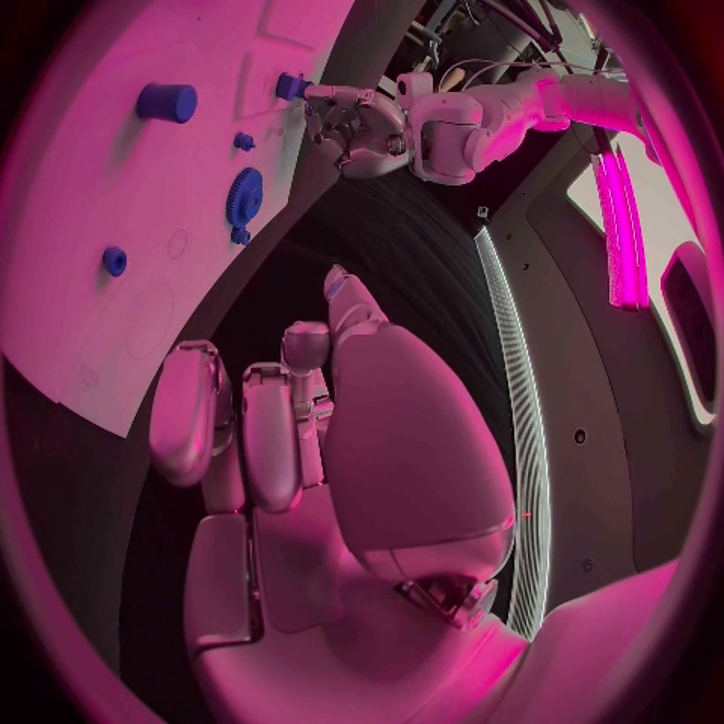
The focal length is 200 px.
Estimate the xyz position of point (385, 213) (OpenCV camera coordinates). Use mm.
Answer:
(209, -820, 1248)

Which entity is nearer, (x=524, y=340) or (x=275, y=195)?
(x=275, y=195)

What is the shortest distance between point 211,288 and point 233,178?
0.125 m

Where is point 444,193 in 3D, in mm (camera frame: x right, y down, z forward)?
(1258, -1908, 2336)

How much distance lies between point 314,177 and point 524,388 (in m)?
1.829

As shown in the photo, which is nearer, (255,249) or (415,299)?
(255,249)

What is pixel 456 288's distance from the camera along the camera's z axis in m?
1.438

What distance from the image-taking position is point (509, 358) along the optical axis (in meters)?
1.540

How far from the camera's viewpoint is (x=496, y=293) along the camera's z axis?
6.229 ft

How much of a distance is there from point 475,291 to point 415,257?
0.881 meters

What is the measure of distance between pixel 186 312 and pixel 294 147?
0.252 m

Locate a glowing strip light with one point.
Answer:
[622,211]

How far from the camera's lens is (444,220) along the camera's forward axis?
1.986m

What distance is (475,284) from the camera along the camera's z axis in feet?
5.852

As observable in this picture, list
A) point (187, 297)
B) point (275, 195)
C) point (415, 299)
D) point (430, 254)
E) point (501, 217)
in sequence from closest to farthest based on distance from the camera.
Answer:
point (187, 297), point (275, 195), point (415, 299), point (430, 254), point (501, 217)

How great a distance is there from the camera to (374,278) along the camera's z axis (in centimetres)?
92.9

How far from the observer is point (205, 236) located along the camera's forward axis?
0.165m

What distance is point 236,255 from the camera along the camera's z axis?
9.76 inches
